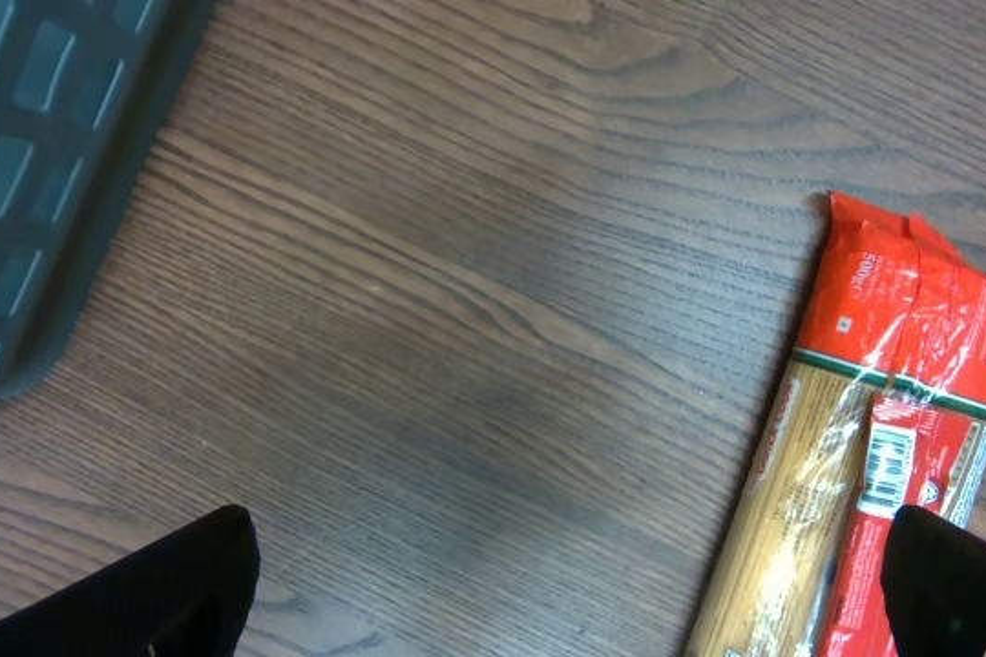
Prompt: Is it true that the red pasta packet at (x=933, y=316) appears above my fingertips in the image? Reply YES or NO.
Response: YES

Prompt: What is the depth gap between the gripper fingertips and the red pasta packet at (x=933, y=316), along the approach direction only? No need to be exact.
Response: about 13 centimeters

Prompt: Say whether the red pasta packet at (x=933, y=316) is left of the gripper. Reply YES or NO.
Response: NO

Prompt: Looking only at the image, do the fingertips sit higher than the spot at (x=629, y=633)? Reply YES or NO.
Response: YES

